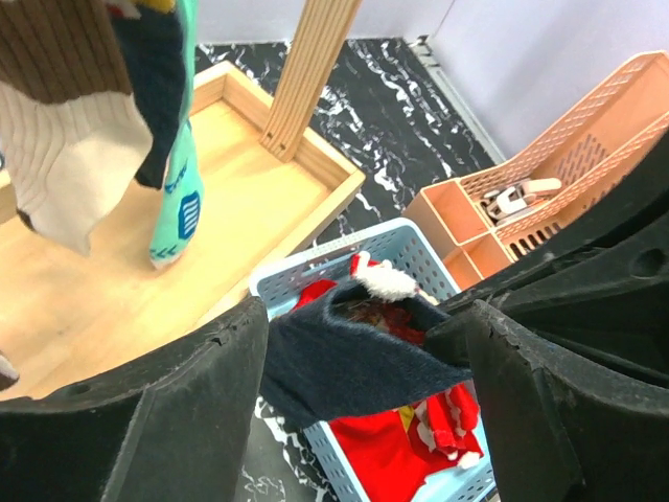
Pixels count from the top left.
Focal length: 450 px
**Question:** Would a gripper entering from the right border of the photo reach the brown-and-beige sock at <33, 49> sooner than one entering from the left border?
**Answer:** no

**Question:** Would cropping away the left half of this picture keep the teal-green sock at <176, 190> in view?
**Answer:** no

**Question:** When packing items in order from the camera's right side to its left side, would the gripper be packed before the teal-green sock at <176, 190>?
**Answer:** yes

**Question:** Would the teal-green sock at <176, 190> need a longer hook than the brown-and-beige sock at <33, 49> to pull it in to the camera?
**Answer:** yes

